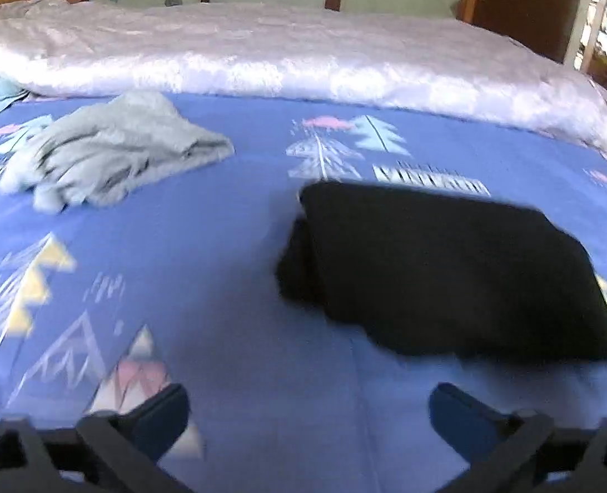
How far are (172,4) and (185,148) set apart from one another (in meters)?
1.806

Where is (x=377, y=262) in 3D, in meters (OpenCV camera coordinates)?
(0.049, 0.010, 0.271)

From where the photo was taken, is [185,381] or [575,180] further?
[575,180]

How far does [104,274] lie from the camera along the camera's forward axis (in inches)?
12.88

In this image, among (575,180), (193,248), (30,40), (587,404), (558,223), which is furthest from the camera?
(30,40)

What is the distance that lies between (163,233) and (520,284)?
0.318 m

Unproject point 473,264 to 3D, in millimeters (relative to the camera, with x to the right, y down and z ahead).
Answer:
(131, 12, 302)

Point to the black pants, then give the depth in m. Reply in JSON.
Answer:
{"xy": [448, 272], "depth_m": 0.285}

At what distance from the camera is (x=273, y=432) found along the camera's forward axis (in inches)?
9.03

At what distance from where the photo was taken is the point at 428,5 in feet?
5.953

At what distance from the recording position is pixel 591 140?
0.799 m

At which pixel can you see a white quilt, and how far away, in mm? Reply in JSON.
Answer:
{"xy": [277, 55], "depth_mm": 745}

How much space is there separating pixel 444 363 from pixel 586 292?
14.8 centimetres

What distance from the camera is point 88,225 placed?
0.380 metres

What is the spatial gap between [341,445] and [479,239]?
204mm

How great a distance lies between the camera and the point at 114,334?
27.8cm

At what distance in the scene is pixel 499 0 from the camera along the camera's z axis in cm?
184.5

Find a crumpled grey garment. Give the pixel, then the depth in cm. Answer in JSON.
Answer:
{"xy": [110, 149], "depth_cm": 39.2}

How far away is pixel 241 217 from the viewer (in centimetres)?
41.2

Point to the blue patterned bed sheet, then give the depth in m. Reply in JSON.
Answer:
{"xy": [248, 255], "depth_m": 0.365}

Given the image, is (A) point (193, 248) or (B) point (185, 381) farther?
(A) point (193, 248)
